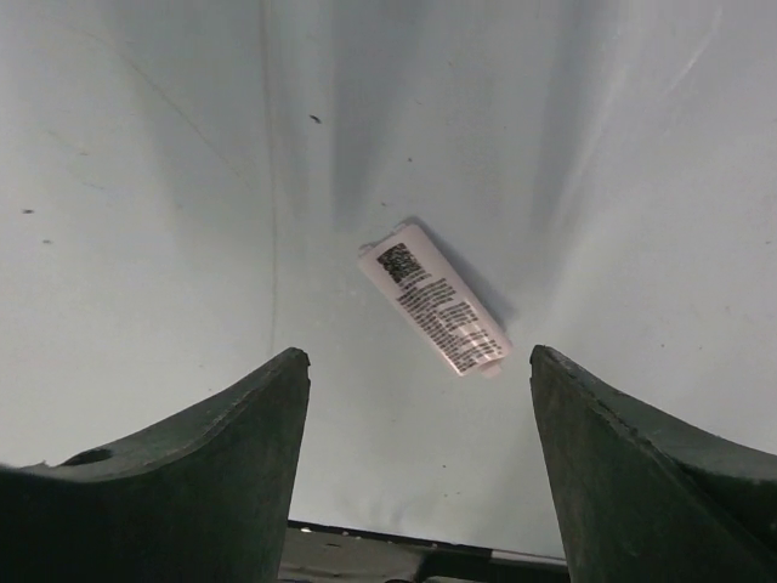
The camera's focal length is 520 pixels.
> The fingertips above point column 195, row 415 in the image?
Yes.
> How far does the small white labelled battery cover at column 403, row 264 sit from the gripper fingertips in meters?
0.030 m from the fingertips.
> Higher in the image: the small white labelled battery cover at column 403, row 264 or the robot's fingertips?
In the image, the small white labelled battery cover at column 403, row 264 appears higher than the robot's fingertips.
